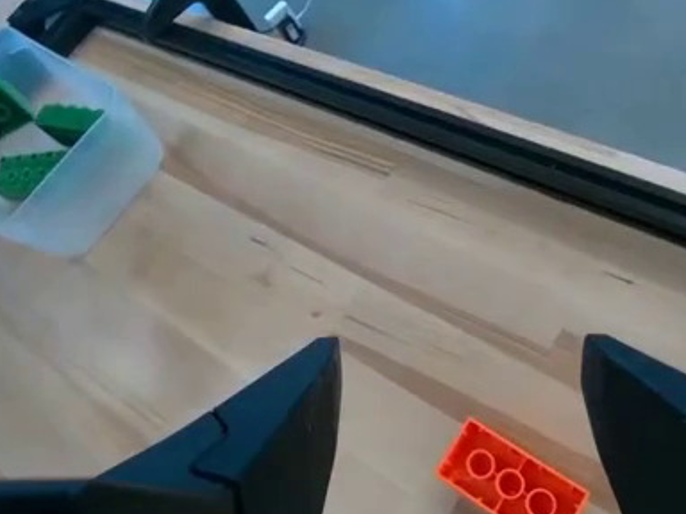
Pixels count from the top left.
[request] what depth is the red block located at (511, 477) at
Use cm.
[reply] 26.5 cm
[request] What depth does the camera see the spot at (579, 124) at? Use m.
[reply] 1.387 m
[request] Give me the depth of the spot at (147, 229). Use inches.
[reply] 17.6 in
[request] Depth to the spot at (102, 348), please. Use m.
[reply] 0.414 m
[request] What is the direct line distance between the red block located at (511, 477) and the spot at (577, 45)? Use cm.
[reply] 150.3 cm
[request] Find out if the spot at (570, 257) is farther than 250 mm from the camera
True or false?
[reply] true
